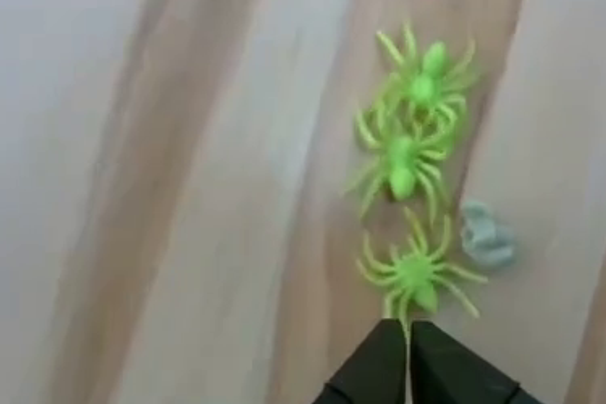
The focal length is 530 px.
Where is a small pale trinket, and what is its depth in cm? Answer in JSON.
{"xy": [488, 239], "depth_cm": 13.3}
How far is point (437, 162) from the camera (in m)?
0.13
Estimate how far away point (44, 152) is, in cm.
11.0
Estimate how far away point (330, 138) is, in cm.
12.3
